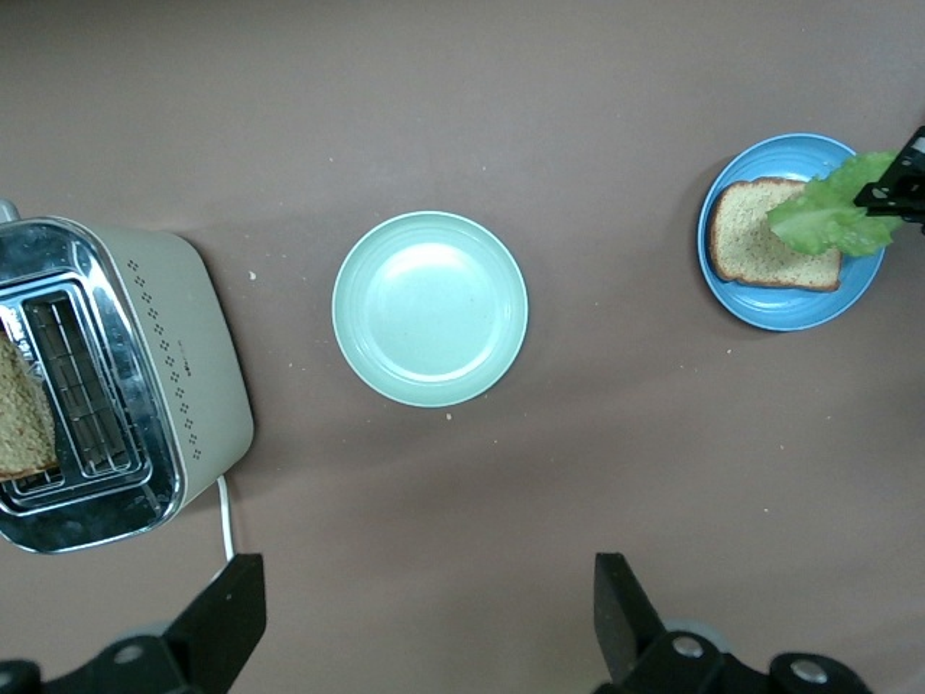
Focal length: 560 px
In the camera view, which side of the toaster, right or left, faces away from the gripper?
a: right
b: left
b

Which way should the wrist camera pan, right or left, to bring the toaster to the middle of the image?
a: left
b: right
a

